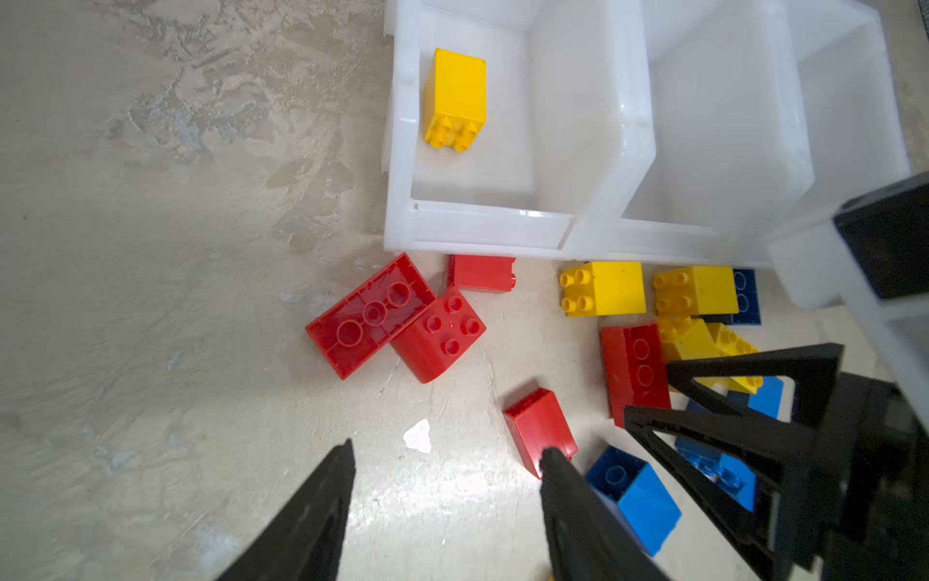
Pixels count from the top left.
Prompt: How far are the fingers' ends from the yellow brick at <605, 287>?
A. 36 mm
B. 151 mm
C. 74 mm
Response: B. 151 mm

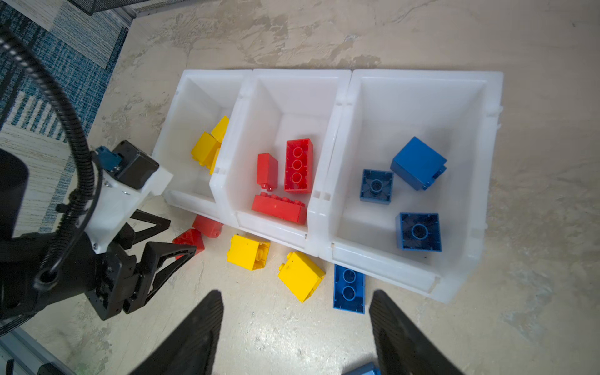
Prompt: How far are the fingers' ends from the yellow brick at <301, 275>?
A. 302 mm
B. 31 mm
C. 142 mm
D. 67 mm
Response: C. 142 mm

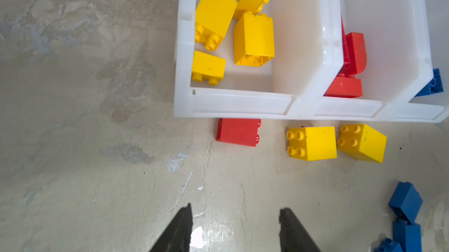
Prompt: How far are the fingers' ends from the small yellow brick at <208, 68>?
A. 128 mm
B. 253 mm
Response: A. 128 mm

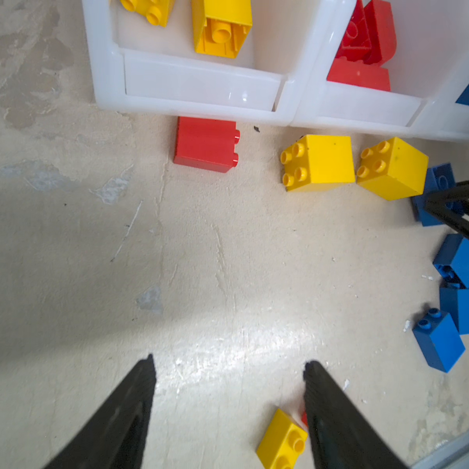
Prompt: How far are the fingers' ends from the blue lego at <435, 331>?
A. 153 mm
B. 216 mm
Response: B. 216 mm

